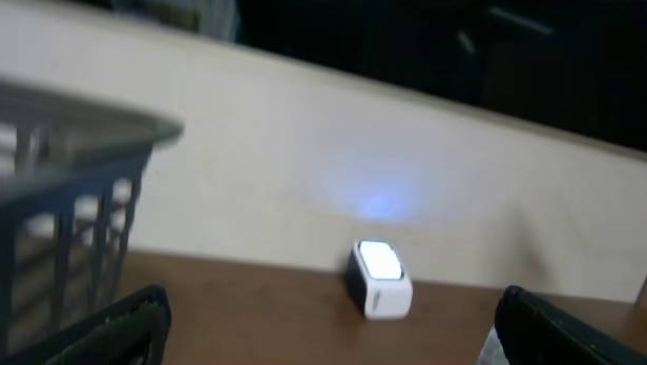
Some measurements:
[request] What depth would a depth sensor at the camera report for the point at (223, 266)? Roughly is fine.
[reply] 61 centimeters
[request] distance camera the point at (569, 76)
Roughly is fine.
[reply] 72 centimeters
[request] Depth estimate for the point at (603, 326), please. Roughly is fine.
[reply] 71 centimeters
[request] whats closer to the camera the point at (287, 198) or the point at (460, 342)
[reply] the point at (460, 342)
[request] Work out how far the point at (446, 210) is from the camera's viewpoint. Roughly is fine.
[reply] 71 centimeters
[request] What depth would a depth sensor at the camera report for the point at (492, 75)? Roughly is fine.
[reply] 69 centimeters
